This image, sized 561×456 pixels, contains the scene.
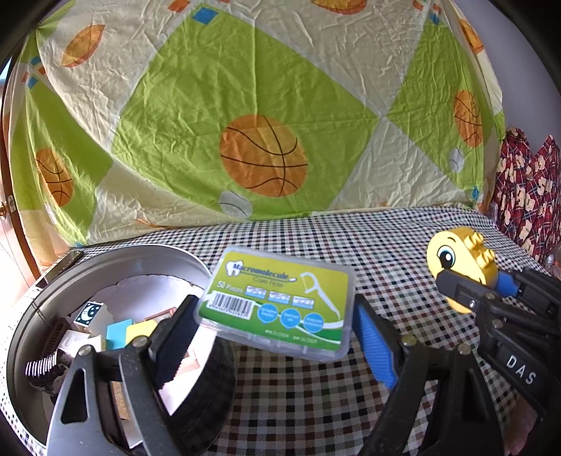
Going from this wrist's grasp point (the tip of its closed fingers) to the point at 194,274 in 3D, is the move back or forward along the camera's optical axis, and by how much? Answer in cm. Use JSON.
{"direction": "forward", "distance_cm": 9.5}

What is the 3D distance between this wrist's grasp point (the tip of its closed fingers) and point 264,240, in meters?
0.235

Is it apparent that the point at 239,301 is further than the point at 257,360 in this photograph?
No

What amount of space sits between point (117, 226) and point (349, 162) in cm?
51.8

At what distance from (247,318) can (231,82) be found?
1.182 ft

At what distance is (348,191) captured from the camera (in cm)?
41.7

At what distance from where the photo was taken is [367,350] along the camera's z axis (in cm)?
8.4

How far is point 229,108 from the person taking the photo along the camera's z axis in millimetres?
307

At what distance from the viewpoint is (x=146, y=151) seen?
0.326 metres

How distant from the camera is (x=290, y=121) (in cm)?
33.1

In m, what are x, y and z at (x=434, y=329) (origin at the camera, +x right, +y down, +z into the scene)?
(0.168, 0.094, 0.163)

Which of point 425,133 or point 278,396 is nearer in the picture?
point 278,396

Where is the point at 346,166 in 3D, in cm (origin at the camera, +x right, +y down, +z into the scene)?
(14.1, -14.4, 38.4)

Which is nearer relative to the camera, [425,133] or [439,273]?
[439,273]

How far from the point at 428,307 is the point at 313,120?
0.340 m

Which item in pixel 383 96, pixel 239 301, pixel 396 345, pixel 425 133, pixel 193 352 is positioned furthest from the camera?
pixel 425 133

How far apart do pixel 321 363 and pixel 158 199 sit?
16.04 inches

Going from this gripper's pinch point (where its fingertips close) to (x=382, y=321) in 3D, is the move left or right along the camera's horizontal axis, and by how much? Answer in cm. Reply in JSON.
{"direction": "right", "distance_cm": 4.9}

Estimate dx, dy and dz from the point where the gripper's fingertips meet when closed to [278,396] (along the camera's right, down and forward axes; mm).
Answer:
(3, 87, 3)

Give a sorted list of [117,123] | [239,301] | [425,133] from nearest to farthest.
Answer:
[239,301]
[117,123]
[425,133]

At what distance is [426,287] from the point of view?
8.66 inches

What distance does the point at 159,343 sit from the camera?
0.070 meters

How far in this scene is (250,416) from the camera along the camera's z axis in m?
0.119

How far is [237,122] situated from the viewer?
1.057 feet

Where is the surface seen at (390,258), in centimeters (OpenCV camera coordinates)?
(17.4, 2.8, 28.7)

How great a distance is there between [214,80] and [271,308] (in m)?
0.365

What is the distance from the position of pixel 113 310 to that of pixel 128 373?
22.8cm
